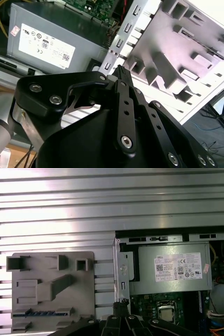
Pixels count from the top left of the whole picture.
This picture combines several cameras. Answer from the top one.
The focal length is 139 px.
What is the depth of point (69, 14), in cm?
26.5
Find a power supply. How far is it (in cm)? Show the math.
Location: (52, 38)
Opposite edges: (9, 37), (107, 38)
Size in pixels = √((107 - 9)² + (38 - 37)²) = 98 px
Actual size ≈ 14.9 cm
Distance from the camera = focal length · actual size / size in pixels = 139 · 14.9 / 98 = 21.1 cm
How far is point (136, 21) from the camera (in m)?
0.17
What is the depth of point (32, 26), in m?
0.19
